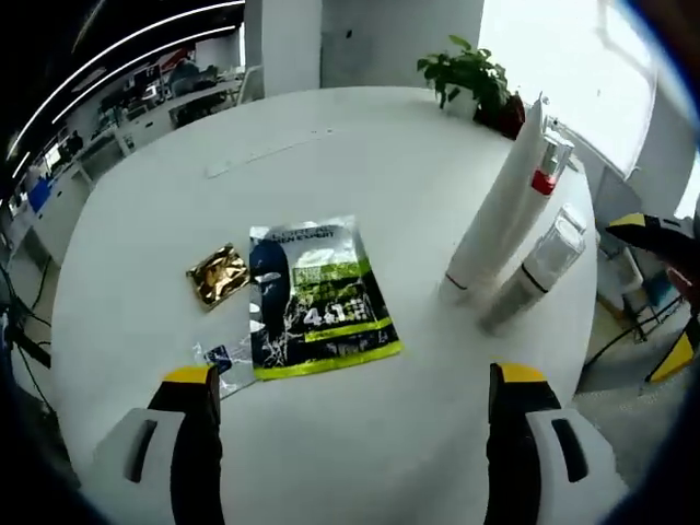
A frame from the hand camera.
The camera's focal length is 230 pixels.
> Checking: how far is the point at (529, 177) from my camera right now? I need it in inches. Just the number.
3.7
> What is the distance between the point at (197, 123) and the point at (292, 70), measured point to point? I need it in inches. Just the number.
81.8
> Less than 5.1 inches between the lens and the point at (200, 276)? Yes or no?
No.
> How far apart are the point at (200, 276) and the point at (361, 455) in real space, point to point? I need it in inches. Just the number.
8.7
